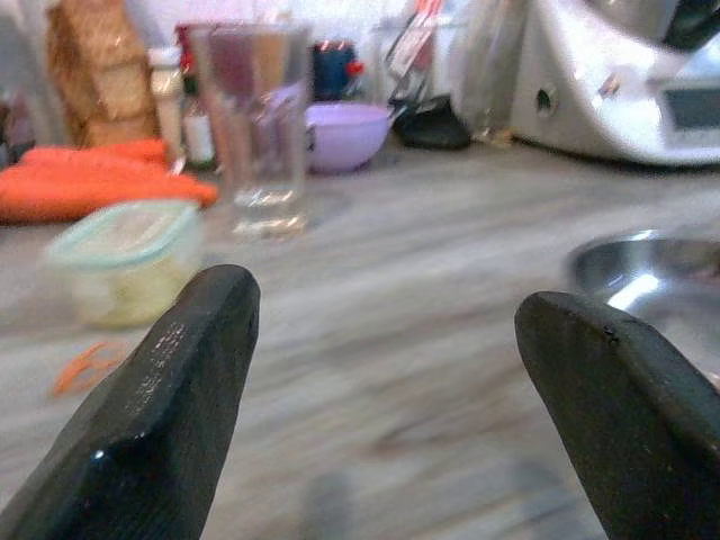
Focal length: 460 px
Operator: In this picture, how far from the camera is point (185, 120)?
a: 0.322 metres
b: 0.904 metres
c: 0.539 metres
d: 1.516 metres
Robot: c
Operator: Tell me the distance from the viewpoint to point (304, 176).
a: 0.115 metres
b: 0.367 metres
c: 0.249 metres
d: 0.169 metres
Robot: b
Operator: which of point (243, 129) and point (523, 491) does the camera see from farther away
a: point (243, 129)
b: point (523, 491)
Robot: a
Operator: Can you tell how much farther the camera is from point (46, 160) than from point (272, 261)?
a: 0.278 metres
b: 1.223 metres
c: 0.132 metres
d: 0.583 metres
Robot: c
